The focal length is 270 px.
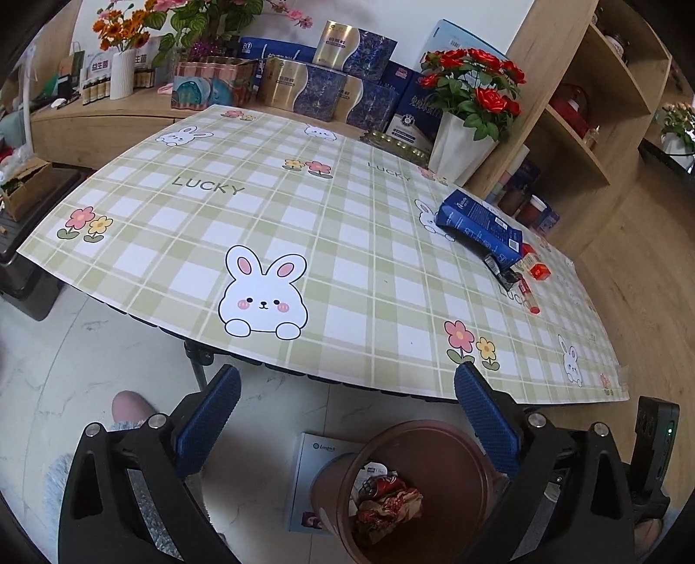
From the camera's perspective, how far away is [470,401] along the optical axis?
91 mm

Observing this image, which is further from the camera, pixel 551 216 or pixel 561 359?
pixel 551 216

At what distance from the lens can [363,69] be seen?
592mm

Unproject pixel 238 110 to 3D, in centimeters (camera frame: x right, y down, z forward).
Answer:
(-24.7, -41.0, 48.2)

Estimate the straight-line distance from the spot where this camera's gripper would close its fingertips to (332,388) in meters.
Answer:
0.606

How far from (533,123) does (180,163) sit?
30.84 inches

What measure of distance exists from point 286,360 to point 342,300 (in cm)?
7.8

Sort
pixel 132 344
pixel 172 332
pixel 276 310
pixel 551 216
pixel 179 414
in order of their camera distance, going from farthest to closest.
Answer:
pixel 551 216
pixel 132 344
pixel 276 310
pixel 172 332
pixel 179 414

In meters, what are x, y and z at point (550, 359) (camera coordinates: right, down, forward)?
(0.304, 0.105, 0.301)

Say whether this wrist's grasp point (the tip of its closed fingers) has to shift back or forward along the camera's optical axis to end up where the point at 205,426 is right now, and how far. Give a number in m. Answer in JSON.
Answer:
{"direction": "back", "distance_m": 0.059}

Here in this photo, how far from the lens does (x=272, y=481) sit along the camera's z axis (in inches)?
18.78

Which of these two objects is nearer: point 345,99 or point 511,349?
point 511,349

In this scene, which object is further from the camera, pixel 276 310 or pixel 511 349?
pixel 511 349

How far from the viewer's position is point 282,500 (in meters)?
0.453

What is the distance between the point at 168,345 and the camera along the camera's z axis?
58.4 cm

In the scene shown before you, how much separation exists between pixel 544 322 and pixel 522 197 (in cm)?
56.1

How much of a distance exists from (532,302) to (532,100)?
0.571 m

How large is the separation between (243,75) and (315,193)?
521mm

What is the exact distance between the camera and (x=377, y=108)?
0.693 metres

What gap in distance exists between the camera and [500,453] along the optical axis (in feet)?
0.206

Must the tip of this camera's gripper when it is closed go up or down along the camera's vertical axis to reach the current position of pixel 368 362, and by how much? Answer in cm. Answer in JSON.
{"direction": "down", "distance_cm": 2.4}

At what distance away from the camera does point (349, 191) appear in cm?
36.9

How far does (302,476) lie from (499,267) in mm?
551

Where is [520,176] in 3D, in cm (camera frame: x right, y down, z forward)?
(70.0, -44.8, 83.7)

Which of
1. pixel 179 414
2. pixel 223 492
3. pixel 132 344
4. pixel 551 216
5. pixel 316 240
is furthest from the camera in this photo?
pixel 551 216

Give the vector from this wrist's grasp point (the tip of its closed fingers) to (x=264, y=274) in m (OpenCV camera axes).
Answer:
(-0.069, -0.047, 0.093)

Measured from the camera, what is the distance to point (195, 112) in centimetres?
50.9
